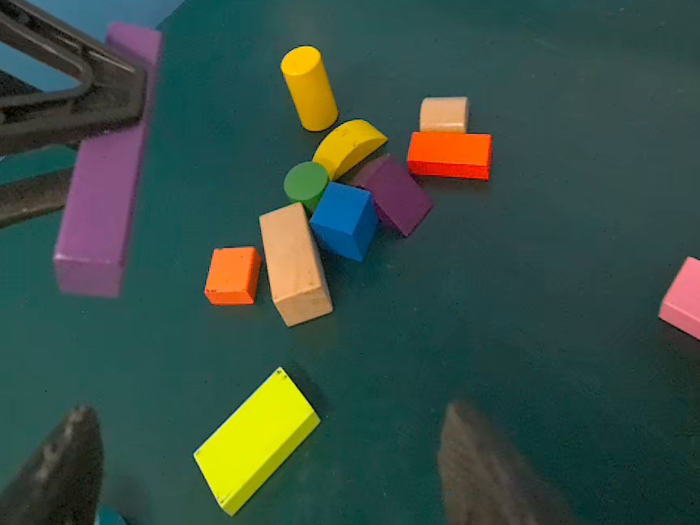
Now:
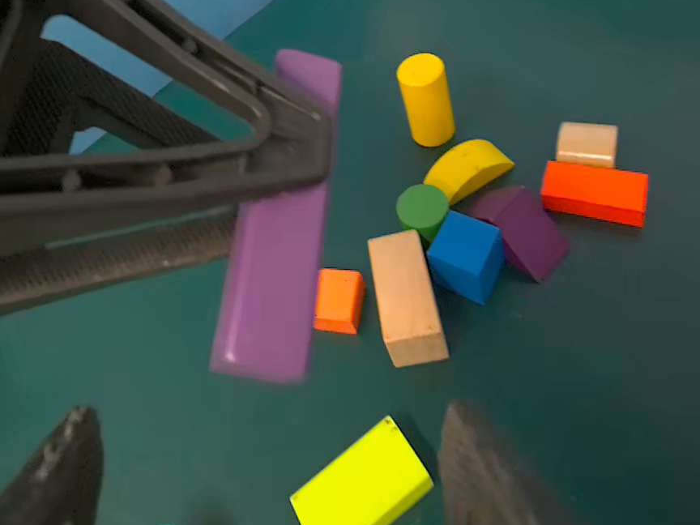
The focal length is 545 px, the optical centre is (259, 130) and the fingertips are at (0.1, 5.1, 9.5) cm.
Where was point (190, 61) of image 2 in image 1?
[24, 31]
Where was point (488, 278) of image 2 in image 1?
[362, 237]
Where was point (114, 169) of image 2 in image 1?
out of view
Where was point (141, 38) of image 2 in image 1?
out of view
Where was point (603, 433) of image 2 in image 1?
[456, 353]
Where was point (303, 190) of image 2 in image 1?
[124, 129]
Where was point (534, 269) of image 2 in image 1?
[402, 226]
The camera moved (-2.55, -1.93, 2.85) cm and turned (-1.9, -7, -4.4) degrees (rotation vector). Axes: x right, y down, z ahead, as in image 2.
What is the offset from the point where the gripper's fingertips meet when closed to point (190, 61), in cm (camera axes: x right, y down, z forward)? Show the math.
In image 1: (24, 31)
Lens distortion: small
Corrected for the turn = (24, 31) rotated by (1.9, 7, 4.4) degrees = (107, 2)
Parallax in x = 107 − 190 = -83 px
Pixels from centre = 107 − 259 = -152 px
Depth = (focal length × move right − pixels from centre × move ahead) / parallax = (545 × (-2.55) − (-152) × 2.85) / (-83) = (-1389.75 − (-433.2)) / (-83) = -956.55 / (-83) = 11.5 cm
Right of the camera = (x − centre x) × depth / focal length = (190 − 259) × 11.5 / 545 = -1.5 cm
Down from the camera = (y − centre y) × depth / focal length = (61 − 130) × 11.5 / 545 = -1.5 cm
Offset = (right, down, depth) − fingertips = (-1.5, -1.5, 11.5) − (0.1, 5.1, 9.5) = (-1.6, -6.6, 2.0) cm
Would closing now pinch that exact spot? no
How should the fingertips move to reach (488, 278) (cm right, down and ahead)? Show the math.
In image 1: (362, 237)
Lens distortion: small
Corrected for the turn = (362, 237) rotated by (1.9, 7, 4.4) degrees = (424, 232)
Parallax in x = 424 − 488 = -64 px
Pixels from centre = 424 − 259 = 165 px
Depth = (focal length × move right − pixels from centre × move ahead) / parallax = (545 × (-2.55) − 165 × 2.85) / (-64) = (-1389.75 − 470.25) / (-64) = -1860 / (-64) = 29.1 cm
Right of the camera ≈ 12.2 cm
Down from the camera ≈ 7.4 cm
Offset = (right, down, depth) − fingertips = (12.2, 7.4, 29.1) − (0.1, 5.1, 9.5) = (12.1, 2.3, 19.6) cm
Would closing now pinch that exact spot? no
